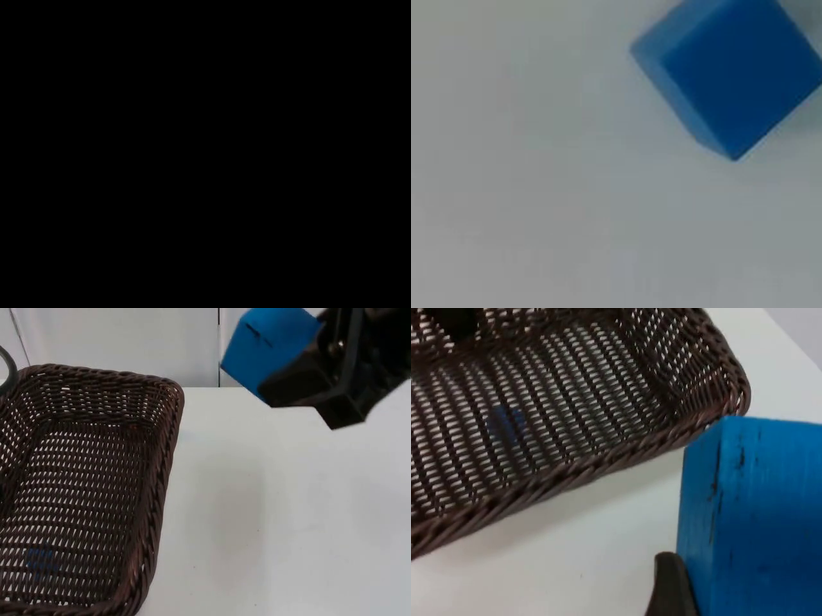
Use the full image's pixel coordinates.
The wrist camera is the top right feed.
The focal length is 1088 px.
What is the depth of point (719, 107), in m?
0.244
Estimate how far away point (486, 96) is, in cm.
25.1
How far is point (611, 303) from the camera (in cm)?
26.4
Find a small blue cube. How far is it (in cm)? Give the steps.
Location: (728, 66)
Edge pixels: (680, 3), (780, 120)
Apparent span = sqrt((780 - 680)^2 + (120 - 3)^2) = 154 px
Physical span ≈ 3.7 cm
Distance from the camera = focal length * physical span / apparent span = 1088 * 3.7 / 154 = 26.1 cm
